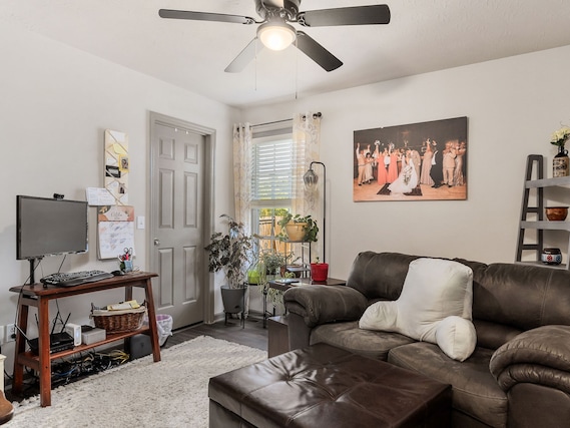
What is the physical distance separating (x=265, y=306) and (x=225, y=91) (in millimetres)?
2411

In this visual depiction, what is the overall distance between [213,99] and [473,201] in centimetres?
292

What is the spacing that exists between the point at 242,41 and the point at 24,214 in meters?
1.91

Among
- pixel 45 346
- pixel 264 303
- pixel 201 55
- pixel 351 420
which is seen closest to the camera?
pixel 351 420

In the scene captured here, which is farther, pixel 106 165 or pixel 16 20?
pixel 106 165

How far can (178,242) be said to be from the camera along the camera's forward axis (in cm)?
406

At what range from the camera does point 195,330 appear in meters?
4.04

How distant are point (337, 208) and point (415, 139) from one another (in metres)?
1.03

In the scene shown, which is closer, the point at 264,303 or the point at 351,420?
the point at 351,420

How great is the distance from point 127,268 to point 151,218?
2.17 ft

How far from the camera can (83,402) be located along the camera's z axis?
7.97 ft

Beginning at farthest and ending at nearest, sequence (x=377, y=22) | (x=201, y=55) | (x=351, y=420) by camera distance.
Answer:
(x=201, y=55) → (x=377, y=22) → (x=351, y=420)

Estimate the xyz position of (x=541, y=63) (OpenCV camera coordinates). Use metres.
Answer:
(1.97, -1.15, 2.83)

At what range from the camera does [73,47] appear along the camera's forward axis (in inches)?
120

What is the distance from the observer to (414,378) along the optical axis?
69.3 inches

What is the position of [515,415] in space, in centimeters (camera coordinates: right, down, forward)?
(98, 86, 157)

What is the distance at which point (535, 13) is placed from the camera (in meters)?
2.32

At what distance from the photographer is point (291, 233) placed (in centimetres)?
352

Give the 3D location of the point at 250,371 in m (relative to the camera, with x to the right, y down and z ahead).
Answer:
(-0.16, 0.77, 1.84)

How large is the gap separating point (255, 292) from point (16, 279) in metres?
2.39

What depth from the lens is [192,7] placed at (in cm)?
239

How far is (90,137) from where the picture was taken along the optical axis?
3187 millimetres

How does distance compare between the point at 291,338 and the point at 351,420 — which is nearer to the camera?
the point at 351,420
